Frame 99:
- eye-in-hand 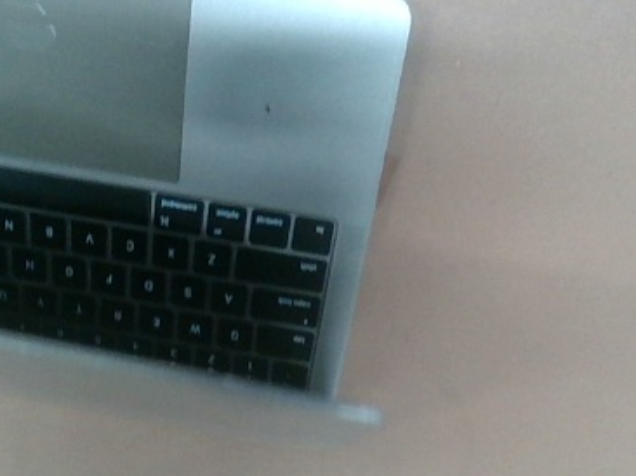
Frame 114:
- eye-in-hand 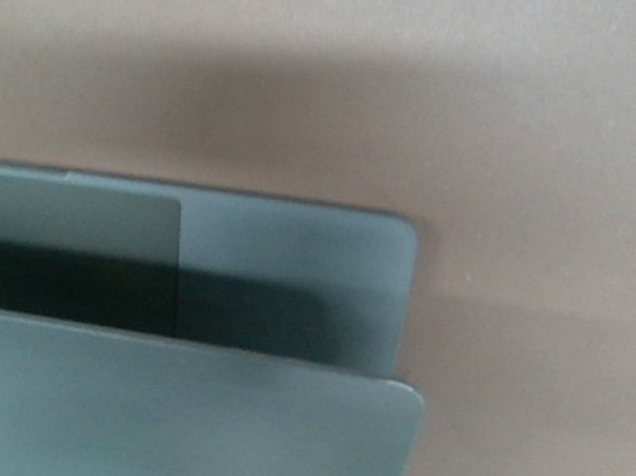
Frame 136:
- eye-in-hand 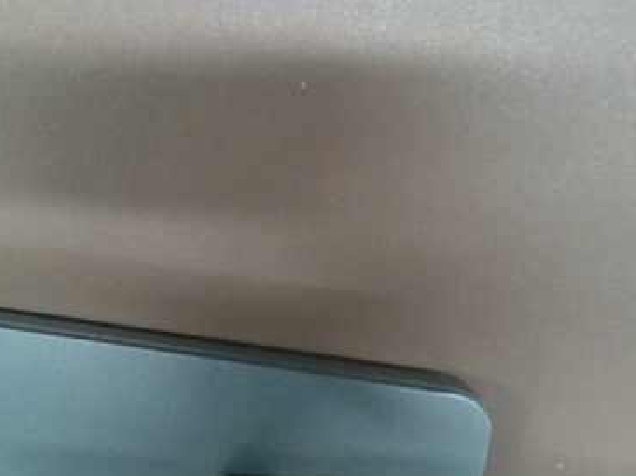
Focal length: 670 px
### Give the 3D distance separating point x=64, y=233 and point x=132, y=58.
roughly 4.3 cm

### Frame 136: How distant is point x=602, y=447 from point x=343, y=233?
roughly 8.1 cm

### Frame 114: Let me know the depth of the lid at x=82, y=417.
roughly 18.6 cm

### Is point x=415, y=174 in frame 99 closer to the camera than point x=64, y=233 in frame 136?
no

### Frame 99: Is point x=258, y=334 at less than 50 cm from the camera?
yes

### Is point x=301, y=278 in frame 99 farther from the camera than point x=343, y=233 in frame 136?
yes

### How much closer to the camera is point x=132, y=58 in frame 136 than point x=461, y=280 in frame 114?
10.4 cm

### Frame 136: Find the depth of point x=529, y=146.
roughly 14.3 cm

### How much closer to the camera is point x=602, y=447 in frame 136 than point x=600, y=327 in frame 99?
15.1 cm

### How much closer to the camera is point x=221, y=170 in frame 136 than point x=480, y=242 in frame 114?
9.5 cm

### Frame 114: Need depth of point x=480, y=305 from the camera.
roughly 24.9 cm

